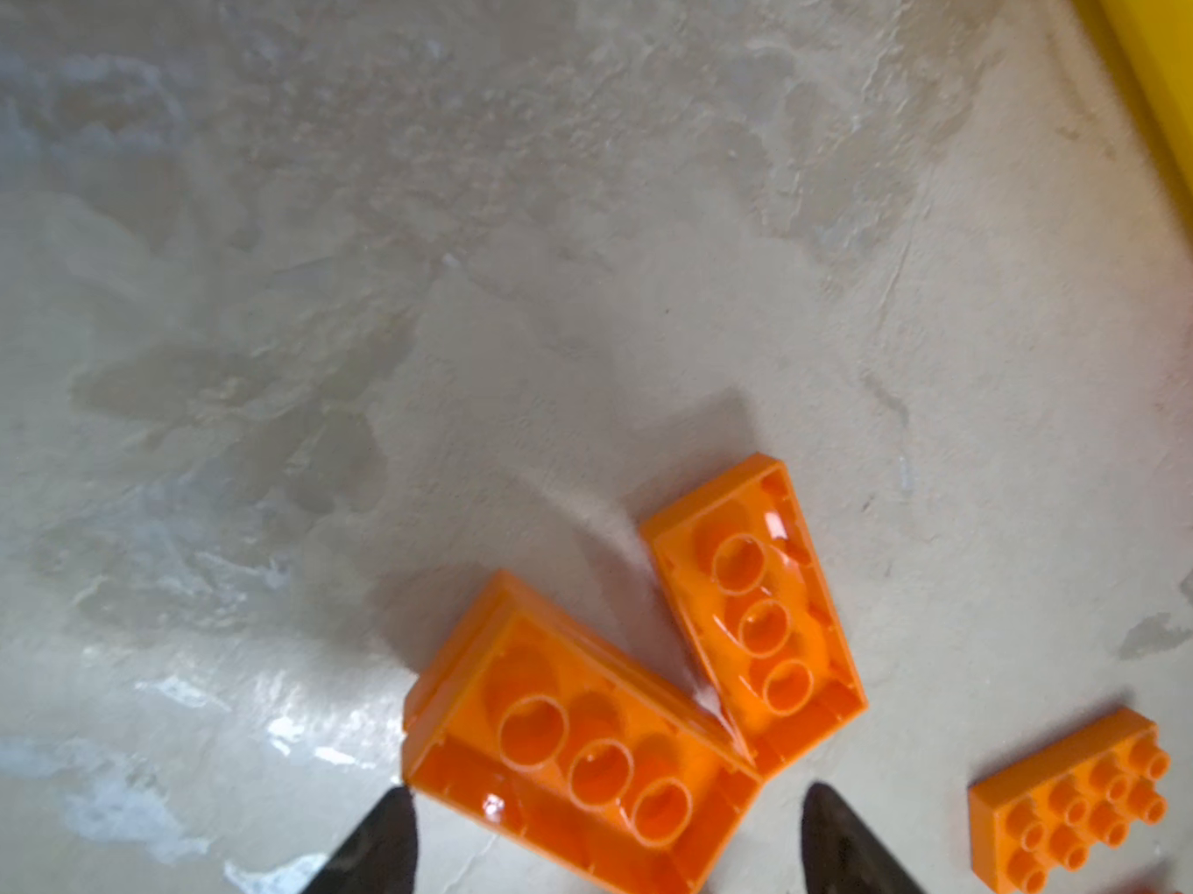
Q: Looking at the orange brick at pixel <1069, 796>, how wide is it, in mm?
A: Approx. 33 millimeters.
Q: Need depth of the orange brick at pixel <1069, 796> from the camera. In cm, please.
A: Approx. 17.0 centimeters.
